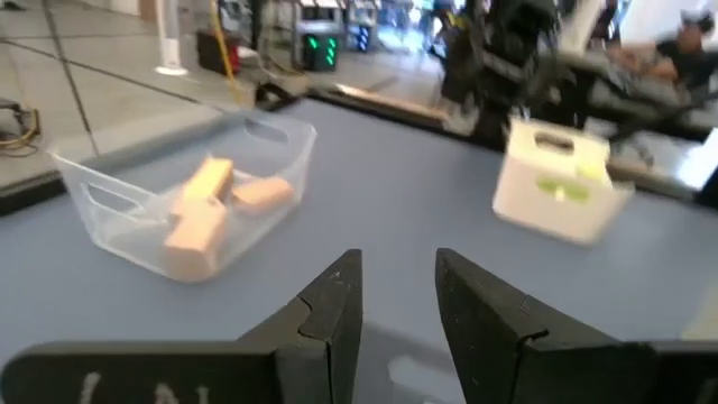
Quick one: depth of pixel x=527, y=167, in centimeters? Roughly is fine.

Close to 40 centimeters.

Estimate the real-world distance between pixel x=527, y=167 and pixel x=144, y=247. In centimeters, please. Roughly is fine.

Around 38 centimeters.

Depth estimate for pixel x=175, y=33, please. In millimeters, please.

I'd say 3462 millimeters.

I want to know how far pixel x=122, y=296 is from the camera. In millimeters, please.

The depth is 256 millimeters.

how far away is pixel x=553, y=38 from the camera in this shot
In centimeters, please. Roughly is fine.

Maybe 45 centimeters.

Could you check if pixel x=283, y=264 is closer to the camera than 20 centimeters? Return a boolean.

false

